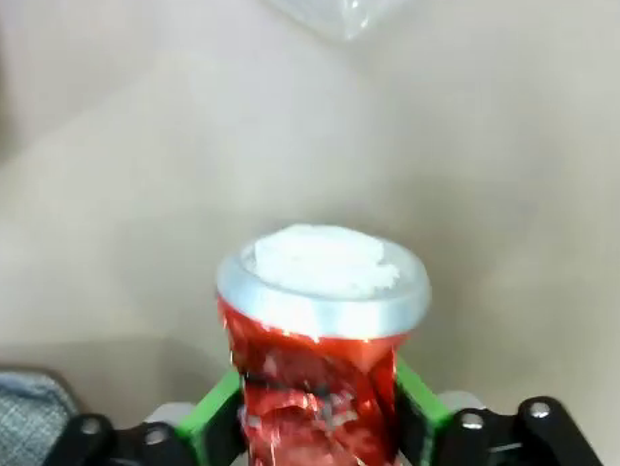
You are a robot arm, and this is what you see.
Q: Q: distance between the red can at column 324, row 290 and point column 463, row 183, in centimeters?
A: 5.7 cm
Q: What is the distance between the camera and the red can at column 324, row 290, in centimeters?
A: 11.2 cm
Q: Estimate how far from the lens point column 193, row 453 is. Answer in centimeters.
A: 10.1 cm
Q: How far does point column 240, row 77 lie from the point of view of this shot, in centimeters?
A: 13.7 cm
Q: Along the optical axis, what's the offset from point column 34, row 438 to point column 77, row 380, in centimeters?
A: 2.4 cm
Q: what depth is point column 164, row 302 at
Answer in centimeters.
A: 15.9 cm
Q: the depth at point column 365, row 19, in centimeters?
A: 12.9 cm
